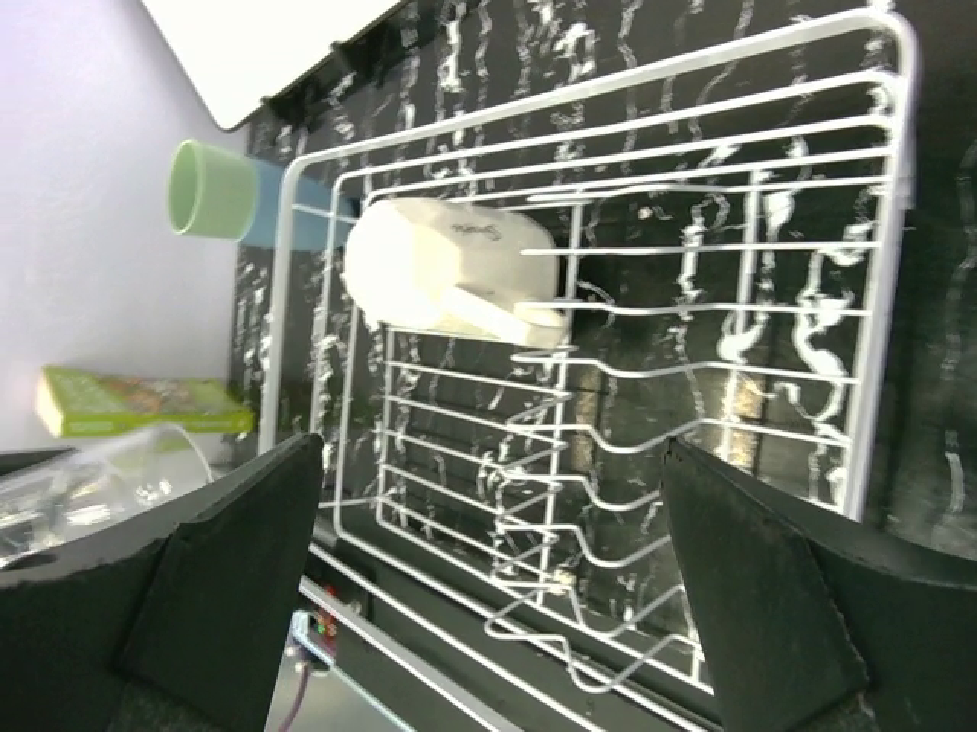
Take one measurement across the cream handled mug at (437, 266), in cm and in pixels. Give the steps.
True size ≈ 13.0 cm
Opposite edges: (345, 252), (556, 285)
Size in the image = √((556 − 345)² + (285 − 252)²) = 214 px
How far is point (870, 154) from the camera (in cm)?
28.1
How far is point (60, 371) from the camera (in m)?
0.674
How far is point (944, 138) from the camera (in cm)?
26.5
